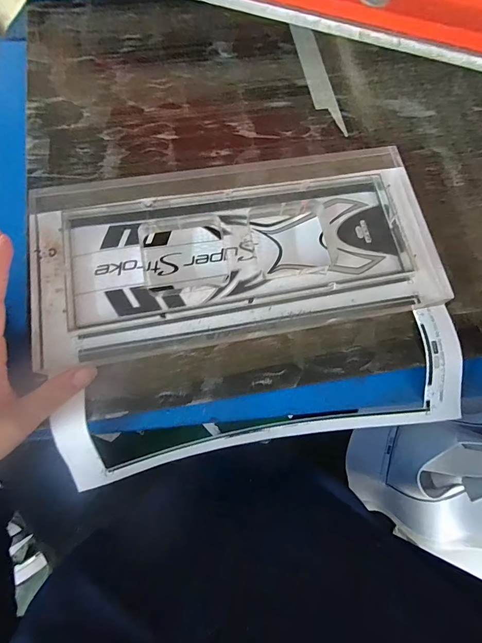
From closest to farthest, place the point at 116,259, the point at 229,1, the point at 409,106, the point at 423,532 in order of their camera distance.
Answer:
1. the point at 116,259
2. the point at 229,1
3. the point at 409,106
4. the point at 423,532

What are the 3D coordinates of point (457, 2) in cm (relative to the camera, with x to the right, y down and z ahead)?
(19.2, -28.3, 29.9)

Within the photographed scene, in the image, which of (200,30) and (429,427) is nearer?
(200,30)

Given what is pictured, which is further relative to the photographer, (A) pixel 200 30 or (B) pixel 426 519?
(B) pixel 426 519

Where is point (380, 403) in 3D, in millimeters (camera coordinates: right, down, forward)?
(121, 71, 291)

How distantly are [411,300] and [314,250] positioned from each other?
0.089m

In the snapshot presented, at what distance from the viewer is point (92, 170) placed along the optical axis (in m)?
0.309

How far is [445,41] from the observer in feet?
1.026

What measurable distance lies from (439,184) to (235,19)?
0.284 m

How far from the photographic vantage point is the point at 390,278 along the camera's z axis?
0.281 m

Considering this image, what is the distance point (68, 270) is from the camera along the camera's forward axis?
262 millimetres

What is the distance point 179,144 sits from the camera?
0.325m

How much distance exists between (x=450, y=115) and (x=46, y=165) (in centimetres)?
40.5

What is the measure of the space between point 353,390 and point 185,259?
0.185 metres

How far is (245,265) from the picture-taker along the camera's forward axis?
0.278 m

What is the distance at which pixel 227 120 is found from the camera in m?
0.335

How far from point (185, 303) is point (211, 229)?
0.074 metres

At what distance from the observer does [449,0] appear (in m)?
0.299

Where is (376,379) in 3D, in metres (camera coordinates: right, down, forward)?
(0.118, 0.051, 0.293)

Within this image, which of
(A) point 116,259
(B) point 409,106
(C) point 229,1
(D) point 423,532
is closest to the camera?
(A) point 116,259

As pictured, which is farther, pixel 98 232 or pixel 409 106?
pixel 409 106

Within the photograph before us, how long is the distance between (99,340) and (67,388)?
0.040m

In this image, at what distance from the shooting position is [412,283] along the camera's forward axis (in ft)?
0.923
